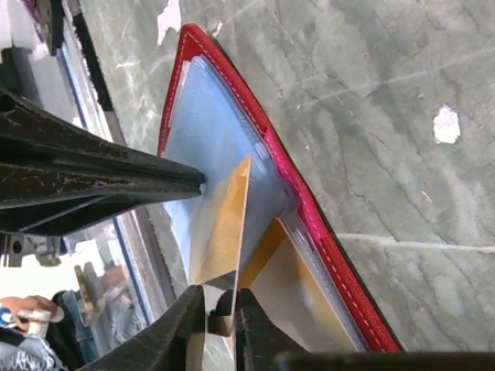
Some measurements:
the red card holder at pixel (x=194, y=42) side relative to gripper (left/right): left
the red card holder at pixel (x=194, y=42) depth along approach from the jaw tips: 9.3 cm
